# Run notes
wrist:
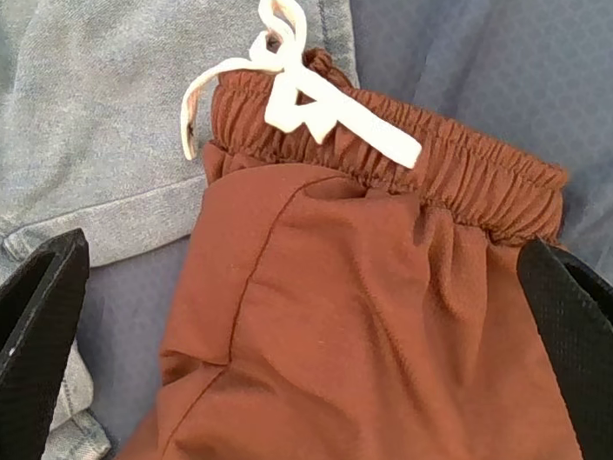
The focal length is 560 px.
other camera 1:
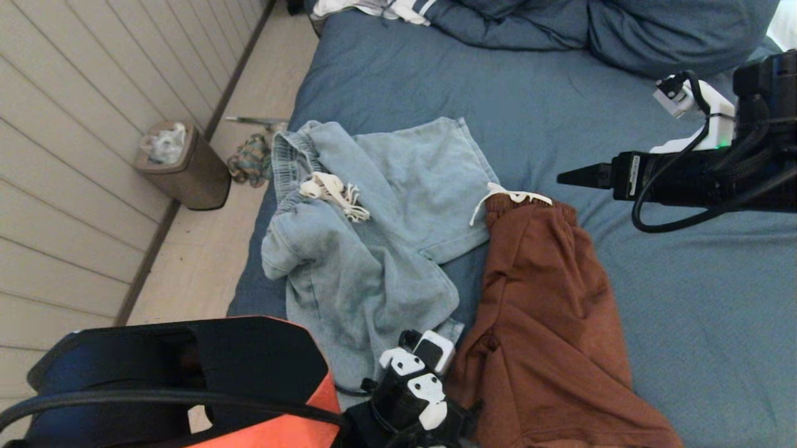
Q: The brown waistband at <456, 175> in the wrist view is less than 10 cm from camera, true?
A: No
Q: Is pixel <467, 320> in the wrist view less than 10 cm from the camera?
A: No
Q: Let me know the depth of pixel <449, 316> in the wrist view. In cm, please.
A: 25.7 cm
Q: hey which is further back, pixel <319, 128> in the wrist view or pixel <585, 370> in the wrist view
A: Pixel <319, 128> in the wrist view
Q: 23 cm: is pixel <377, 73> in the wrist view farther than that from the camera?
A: Yes
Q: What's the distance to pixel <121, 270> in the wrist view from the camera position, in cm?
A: 33.9 cm
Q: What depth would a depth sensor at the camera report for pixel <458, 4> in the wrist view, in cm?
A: 29.8 cm
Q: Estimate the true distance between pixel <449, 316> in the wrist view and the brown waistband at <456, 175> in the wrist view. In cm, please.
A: 6.5 cm
